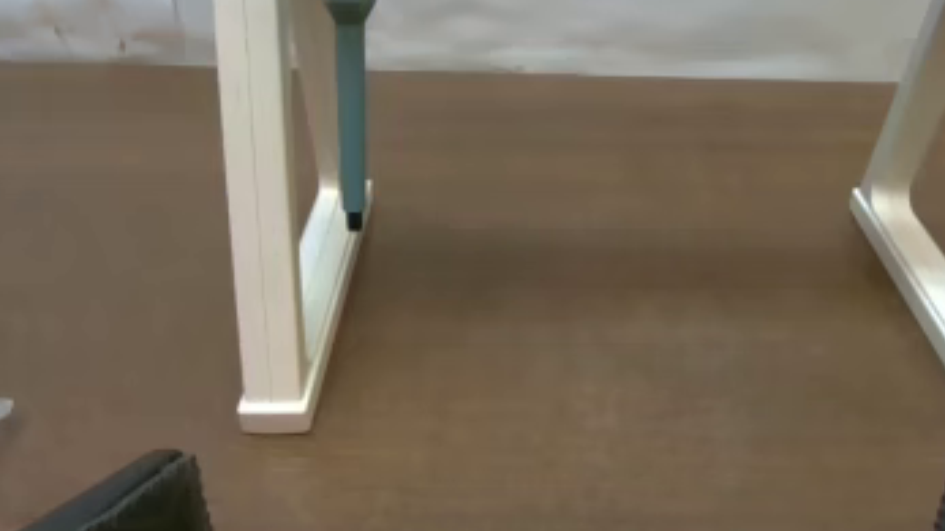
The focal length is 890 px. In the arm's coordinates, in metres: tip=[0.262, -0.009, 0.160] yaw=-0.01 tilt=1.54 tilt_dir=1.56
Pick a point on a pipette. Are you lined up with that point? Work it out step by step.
Pipette: pixel (349, 63)
Where the gripper would land if lowered vertically: below the picture
Error right in the picture: about -0.101 m
Error up in the picture: about 0.304 m
Picture right, in the arm's axes = (cos(yaw), sin(yaw)) = (cos(-0.01), sin(-0.01)) = (1.000, -0.010)
Picture up, in the arm's axes = (-sin(yaw), cos(yaw)) = (0.010, 1.000)
Move = error right * picture right + error up * picture up = -0.101 * (1.000, -0.010) + 0.304 * (0.010, 1.000) = (-0.098, 0.305) m
Goal = tip + move = (0.262, -0.009) + (-0.098, 0.305) = (0.164, 0.296) m
Distance to move = sqrt((-0.098)^2 + 0.305^2) = 0.320 m
Lined up (within 0.02 m)? 0.320 >= 0.02, so no
